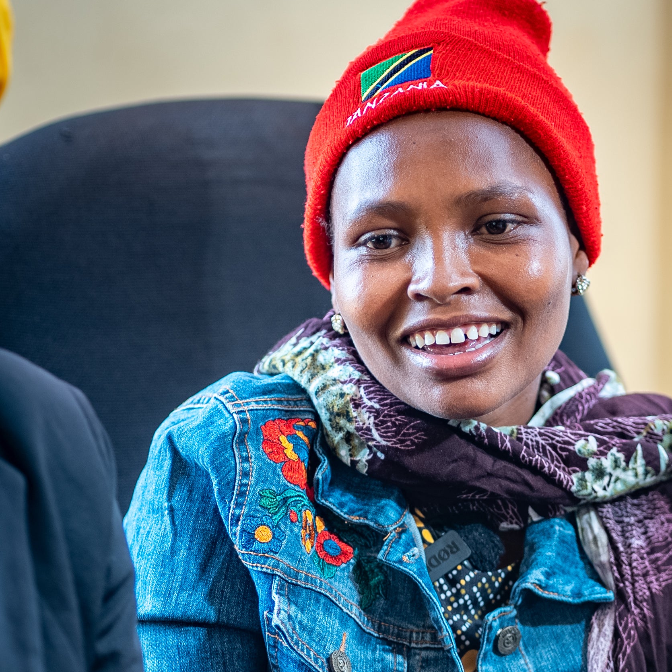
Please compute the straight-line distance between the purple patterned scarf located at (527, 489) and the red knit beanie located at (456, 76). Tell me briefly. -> Straight line: 0.29 m.
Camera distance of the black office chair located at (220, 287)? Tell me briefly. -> Around 1.69 m.
